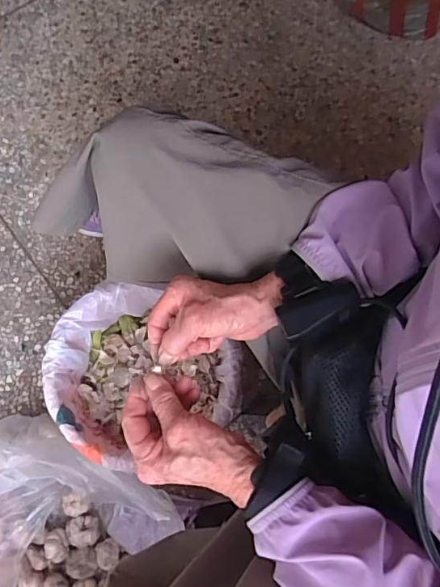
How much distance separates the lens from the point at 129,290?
658 mm

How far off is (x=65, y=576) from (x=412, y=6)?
118.0 centimetres

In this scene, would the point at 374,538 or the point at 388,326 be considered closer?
the point at 374,538

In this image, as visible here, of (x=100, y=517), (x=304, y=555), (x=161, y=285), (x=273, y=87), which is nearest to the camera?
(x=304, y=555)

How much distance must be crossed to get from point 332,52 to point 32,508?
101.6 cm

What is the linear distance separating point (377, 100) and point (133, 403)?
0.855 metres

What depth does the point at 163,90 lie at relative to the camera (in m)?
0.996

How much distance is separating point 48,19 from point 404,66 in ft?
2.491

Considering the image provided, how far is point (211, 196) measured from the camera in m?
0.442

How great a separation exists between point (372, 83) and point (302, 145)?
0.210 m

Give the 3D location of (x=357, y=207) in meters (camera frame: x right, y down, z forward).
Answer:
(0.119, -0.076, 0.440)

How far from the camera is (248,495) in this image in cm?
40.4

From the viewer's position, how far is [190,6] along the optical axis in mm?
1048

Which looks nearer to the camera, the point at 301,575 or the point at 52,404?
the point at 301,575

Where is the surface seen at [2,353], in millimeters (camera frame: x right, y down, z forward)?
(-378, 104, 840)

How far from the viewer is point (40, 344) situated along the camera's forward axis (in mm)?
846

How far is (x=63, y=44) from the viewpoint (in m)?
1.008

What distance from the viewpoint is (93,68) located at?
992mm

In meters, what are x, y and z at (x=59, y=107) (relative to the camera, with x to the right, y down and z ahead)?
(-0.325, -0.376, 0.969)

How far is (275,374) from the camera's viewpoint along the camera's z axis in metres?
0.567

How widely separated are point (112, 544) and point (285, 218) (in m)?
0.574

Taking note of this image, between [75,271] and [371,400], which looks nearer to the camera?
[371,400]

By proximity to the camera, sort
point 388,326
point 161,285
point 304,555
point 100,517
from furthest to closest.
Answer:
1. point 100,517
2. point 161,285
3. point 388,326
4. point 304,555
